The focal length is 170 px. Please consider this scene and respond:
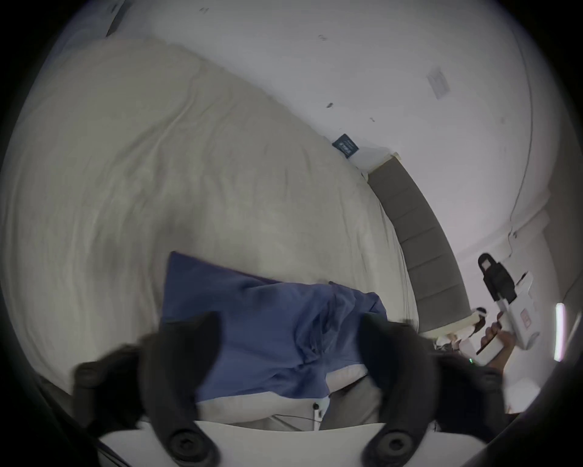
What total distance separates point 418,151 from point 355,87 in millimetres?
783

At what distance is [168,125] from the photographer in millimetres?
209

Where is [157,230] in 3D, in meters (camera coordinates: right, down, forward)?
(-0.152, -0.004, 0.158)

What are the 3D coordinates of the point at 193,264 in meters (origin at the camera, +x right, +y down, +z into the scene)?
(-0.109, 0.034, 0.171)

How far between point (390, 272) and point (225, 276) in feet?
2.192

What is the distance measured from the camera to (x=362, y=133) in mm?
1009

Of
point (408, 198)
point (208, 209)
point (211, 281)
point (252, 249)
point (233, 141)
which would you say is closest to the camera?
point (211, 281)

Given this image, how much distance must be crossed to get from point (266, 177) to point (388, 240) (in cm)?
69.4

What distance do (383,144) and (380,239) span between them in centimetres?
84.0

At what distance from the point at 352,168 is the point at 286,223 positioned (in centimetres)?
91.4

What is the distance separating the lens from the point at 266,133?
16.85 inches

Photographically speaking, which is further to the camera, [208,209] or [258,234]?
[258,234]

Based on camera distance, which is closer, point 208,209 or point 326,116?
point 208,209

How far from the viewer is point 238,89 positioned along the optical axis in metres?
0.481

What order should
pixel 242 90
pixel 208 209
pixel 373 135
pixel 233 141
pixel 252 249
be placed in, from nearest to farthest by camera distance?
pixel 208 209 < pixel 252 249 < pixel 233 141 < pixel 242 90 < pixel 373 135

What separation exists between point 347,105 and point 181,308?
1.219 metres

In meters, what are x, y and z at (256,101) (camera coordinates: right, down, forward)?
(-0.134, -0.508, 0.524)

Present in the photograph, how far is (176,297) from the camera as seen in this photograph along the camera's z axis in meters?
0.142

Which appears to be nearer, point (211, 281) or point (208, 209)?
point (211, 281)

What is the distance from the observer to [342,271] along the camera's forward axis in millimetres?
396

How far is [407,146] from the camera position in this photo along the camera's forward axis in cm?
105.7

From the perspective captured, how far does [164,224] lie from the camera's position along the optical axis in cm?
16.6

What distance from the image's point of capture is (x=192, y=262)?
17.2cm
